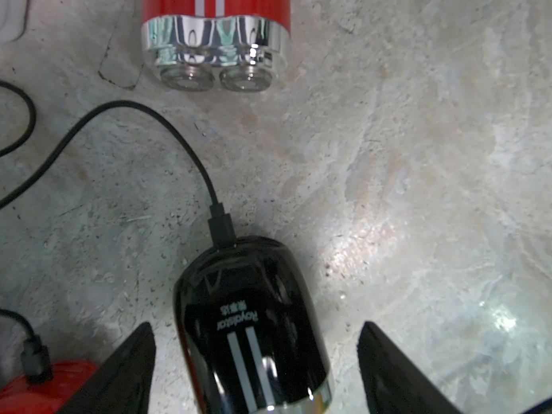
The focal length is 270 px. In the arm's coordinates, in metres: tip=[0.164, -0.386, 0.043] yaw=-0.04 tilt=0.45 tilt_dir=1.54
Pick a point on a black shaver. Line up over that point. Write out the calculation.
Black shaver: at (242, 291)
Where the gripper would land: (256, 330)
Offset right in the image ≈ -0.006 m
Offset up in the image ≈ 0.014 m
Image right, in the arm's axes = (cos(yaw), sin(yaw)) = (cos(-0.04), sin(-0.04)) = (0.999, -0.040)
Image up, in the arm's axes = (-sin(yaw), cos(yaw)) = (0.040, 0.999)
Move = offset right × image right + offset up × image up = -0.006 × (0.999, -0.040) + 0.014 × (0.040, 0.999) = (-0.005, 0.014) m
Target = tip + move = (0.164, -0.386) + (-0.005, 0.014) = (0.159, -0.372) m
Distance to move = √((-0.005)² + 0.014²) = 0.015 m
Lined up before the move (within 0.02 m)? 0.015 < 0.02, so yes
